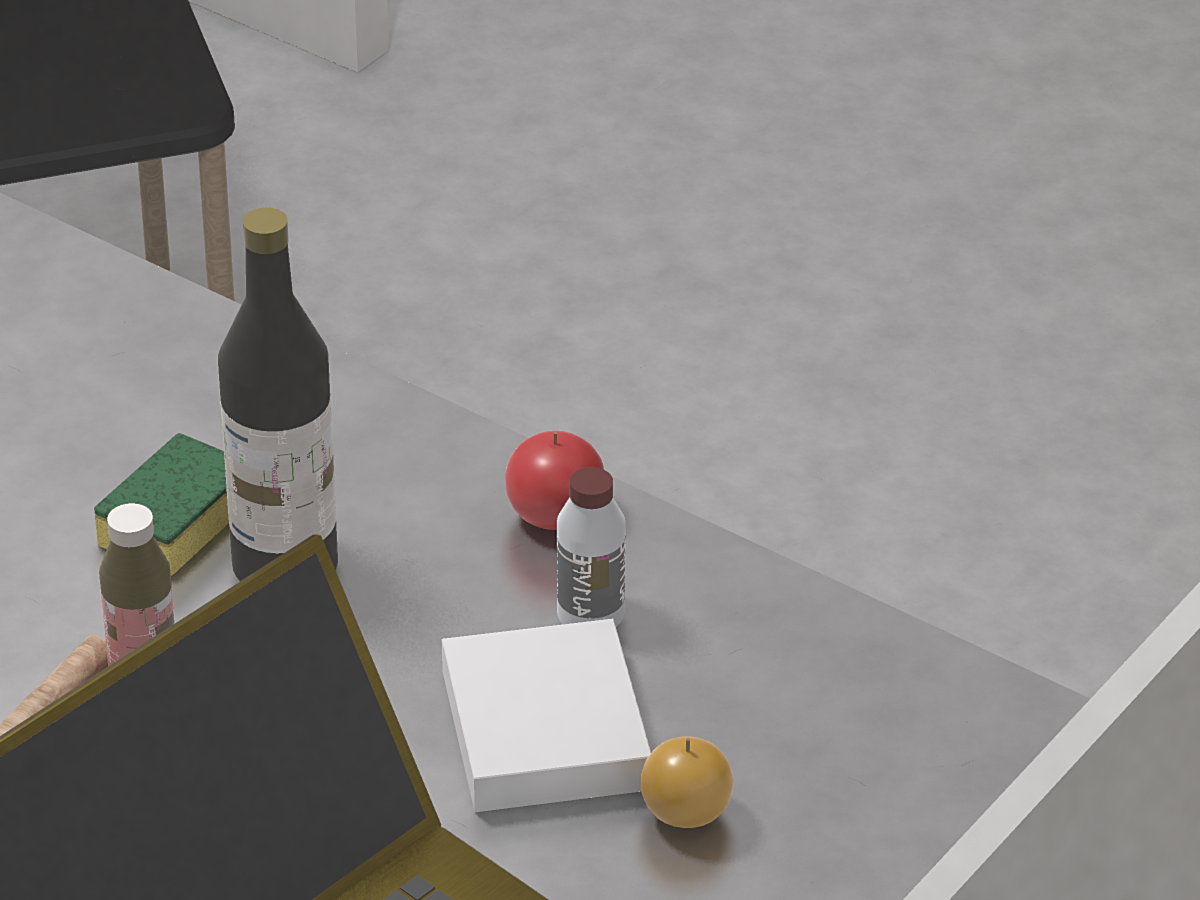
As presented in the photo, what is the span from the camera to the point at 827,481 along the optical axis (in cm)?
439.4

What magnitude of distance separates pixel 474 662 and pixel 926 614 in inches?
60.28

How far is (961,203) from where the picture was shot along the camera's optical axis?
4.801 m

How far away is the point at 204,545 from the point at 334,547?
100 millimetres

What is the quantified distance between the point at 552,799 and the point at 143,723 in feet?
1.041

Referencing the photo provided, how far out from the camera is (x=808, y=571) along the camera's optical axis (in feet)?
9.446

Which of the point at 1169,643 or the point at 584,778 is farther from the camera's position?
the point at 584,778

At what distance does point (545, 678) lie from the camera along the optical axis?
2.742 metres

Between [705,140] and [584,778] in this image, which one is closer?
[584,778]

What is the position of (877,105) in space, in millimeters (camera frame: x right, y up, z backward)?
(342, 425, -4961)

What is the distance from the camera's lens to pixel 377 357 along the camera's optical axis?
4.562 metres

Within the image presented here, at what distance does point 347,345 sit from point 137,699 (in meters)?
2.089

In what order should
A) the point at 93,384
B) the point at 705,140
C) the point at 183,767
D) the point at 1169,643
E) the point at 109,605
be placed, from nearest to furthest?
1. the point at 1169,643
2. the point at 183,767
3. the point at 109,605
4. the point at 93,384
5. the point at 705,140

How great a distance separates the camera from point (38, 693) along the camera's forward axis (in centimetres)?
273.8

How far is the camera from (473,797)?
105.60 inches

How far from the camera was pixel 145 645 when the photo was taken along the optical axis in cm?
251.4

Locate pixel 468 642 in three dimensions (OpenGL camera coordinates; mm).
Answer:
(-91, -133, -2770)
